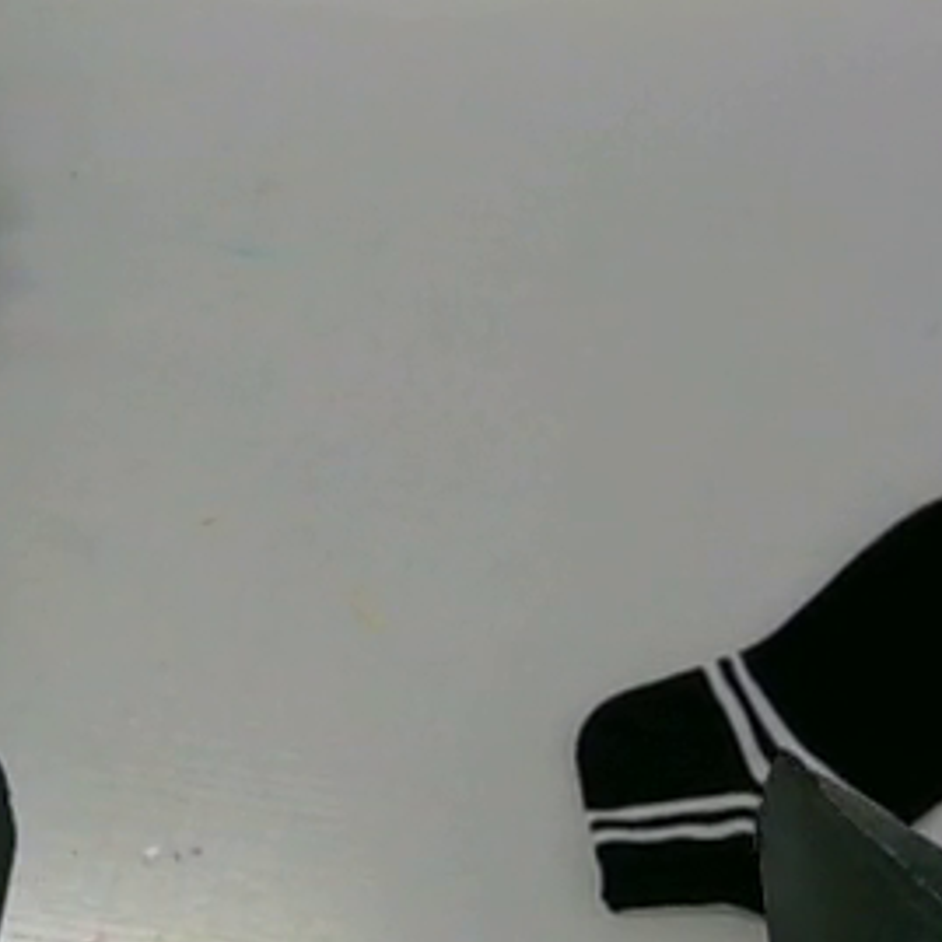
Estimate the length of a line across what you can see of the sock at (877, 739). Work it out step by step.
Actual span ≈ 7.3 cm
Edge pixels: (799, 612), (922, 813)
Span in pixels = √((922 - 799)² + (813 - 612)²) = 236 px
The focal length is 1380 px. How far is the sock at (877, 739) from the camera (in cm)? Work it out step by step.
Depth = focal length · actual span / span in pixels = 1380 · 7.3 / 236 = 42.7 cm
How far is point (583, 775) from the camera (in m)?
0.431
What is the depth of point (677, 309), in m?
0.506
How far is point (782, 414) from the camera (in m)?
0.481
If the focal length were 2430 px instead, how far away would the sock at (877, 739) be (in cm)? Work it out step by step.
Depth = focal length · actual span / span in pixels = 2430 · 7.3 / 236 = 75.2 cm
